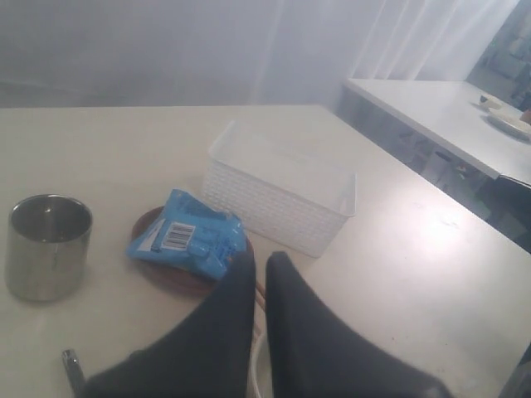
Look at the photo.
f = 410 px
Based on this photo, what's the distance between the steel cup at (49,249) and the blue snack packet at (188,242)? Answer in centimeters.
13.7 cm

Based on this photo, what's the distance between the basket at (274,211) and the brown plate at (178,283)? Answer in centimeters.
16.8 cm

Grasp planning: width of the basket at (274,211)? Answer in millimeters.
195 mm

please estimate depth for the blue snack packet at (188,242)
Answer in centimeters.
44.5 cm

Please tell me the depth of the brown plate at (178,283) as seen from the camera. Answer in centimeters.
44.5 cm

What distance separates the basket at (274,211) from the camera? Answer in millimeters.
555 mm

